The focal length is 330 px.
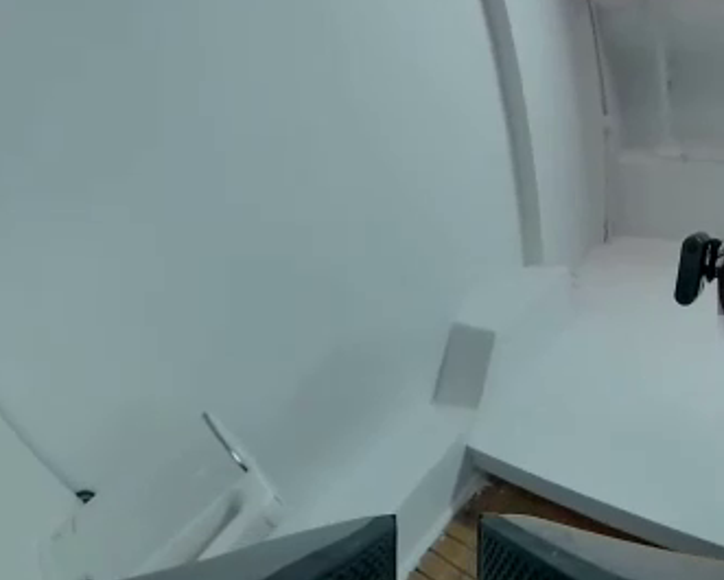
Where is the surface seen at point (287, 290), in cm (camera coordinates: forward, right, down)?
(58.3, -12.8, -0.1)

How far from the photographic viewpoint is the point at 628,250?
1354 mm

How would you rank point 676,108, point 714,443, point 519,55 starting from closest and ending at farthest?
1. point 714,443
2. point 519,55
3. point 676,108

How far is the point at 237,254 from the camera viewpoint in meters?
0.53

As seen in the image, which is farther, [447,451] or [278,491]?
[447,451]

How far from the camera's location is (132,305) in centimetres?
43.7

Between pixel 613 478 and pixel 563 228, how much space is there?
967 millimetres

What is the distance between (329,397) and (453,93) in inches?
31.28

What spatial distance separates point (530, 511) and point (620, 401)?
370 mm

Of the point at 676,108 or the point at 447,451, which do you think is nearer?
the point at 447,451

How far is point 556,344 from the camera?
36.52 inches

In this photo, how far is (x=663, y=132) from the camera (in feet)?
3.99

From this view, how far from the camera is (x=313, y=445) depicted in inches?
24.97

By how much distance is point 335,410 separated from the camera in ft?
2.18

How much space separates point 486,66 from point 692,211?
1333 mm

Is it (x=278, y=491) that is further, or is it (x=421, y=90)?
(x=421, y=90)

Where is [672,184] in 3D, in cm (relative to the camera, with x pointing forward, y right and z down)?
(123.9, 151.9, -62.6)

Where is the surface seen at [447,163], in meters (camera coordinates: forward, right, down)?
(0.804, 0.202, -0.322)

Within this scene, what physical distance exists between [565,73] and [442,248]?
99.9cm

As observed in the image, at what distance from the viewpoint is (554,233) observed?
1100 millimetres

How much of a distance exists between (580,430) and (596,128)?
4.797 feet

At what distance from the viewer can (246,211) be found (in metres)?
0.53

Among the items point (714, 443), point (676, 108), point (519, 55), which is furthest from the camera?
point (676, 108)
